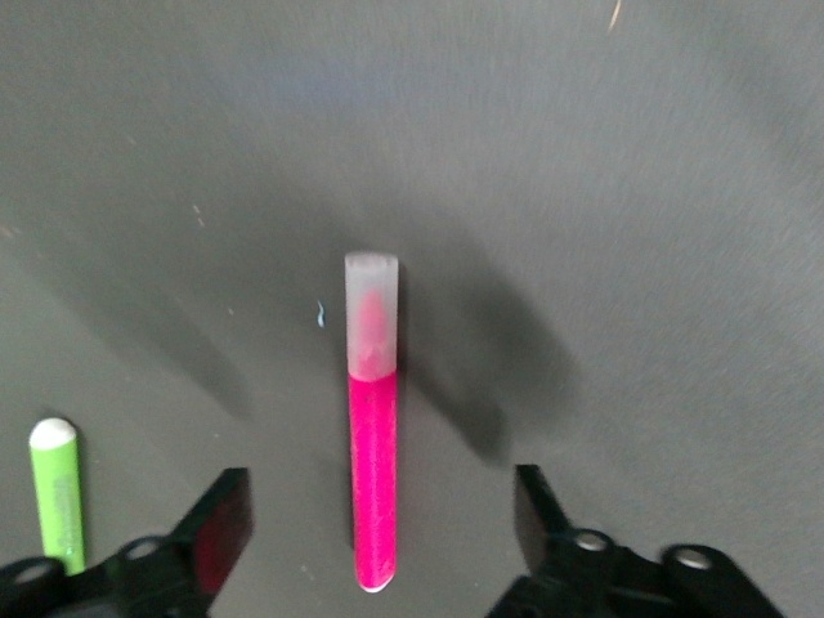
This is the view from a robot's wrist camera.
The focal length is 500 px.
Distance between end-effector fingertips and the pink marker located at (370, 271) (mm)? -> 77 mm.
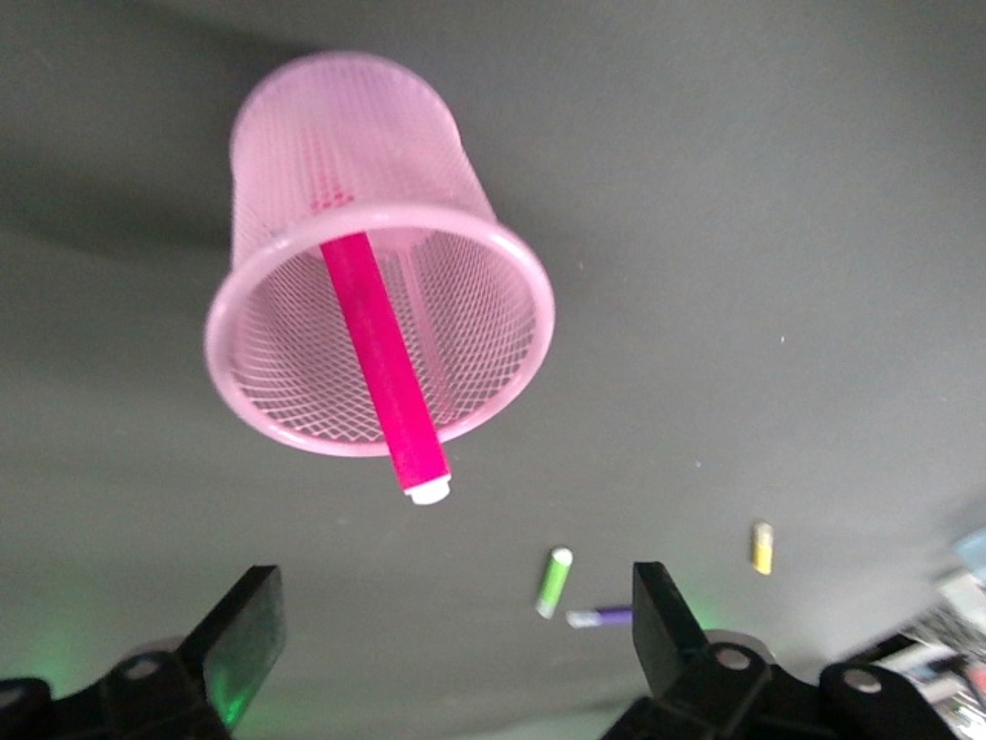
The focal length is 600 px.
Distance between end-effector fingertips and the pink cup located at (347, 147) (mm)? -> 122 mm.
